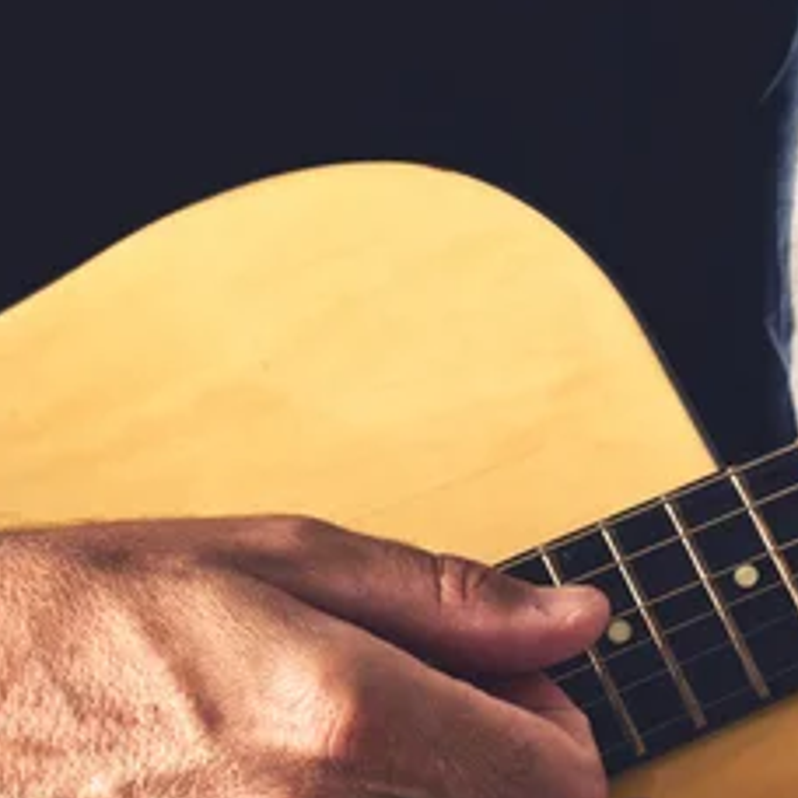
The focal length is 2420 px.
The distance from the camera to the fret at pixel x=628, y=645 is 56.9 centimetres.
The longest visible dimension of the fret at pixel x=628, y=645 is 5.4 centimetres.
